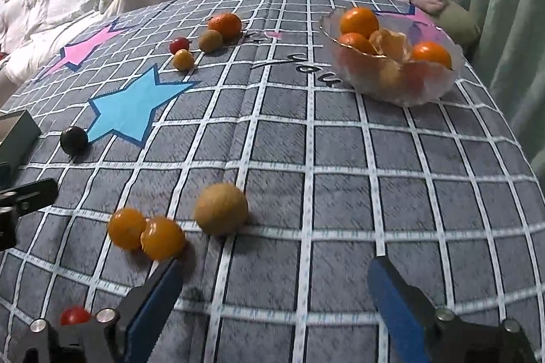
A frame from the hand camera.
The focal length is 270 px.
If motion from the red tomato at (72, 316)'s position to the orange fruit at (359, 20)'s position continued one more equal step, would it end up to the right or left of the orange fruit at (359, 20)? right
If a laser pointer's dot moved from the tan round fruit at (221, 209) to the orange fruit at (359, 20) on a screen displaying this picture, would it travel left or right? right
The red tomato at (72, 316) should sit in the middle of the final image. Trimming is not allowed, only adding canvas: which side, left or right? left
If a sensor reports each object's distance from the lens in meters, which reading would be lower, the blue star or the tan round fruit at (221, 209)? the tan round fruit
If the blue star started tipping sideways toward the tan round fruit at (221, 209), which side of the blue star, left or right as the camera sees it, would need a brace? right
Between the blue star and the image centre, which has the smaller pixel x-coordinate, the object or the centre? the object
